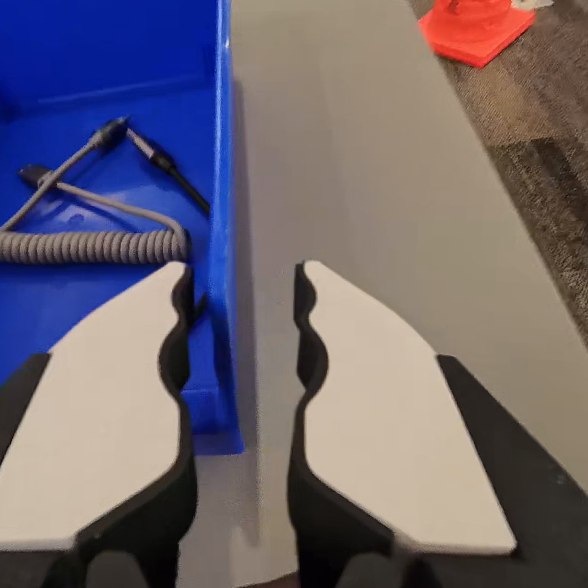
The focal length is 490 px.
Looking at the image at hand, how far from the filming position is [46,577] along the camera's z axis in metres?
0.06

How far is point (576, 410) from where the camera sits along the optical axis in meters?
0.20

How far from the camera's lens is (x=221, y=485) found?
18.8 centimetres

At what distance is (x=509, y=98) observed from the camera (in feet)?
4.82

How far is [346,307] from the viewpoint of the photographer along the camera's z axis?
109 mm

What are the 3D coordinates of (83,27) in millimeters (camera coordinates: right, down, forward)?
(-142, -176, 314)

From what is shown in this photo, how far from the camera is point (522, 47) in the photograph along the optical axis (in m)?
1.60

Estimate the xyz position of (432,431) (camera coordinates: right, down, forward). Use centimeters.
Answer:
(2.1, 2.2, 8.0)

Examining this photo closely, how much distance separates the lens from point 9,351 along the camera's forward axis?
227 millimetres

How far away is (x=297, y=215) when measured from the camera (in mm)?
268

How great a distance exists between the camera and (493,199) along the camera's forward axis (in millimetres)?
264

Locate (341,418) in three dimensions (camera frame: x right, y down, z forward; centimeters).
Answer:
(0.7, 2.1, 8.1)
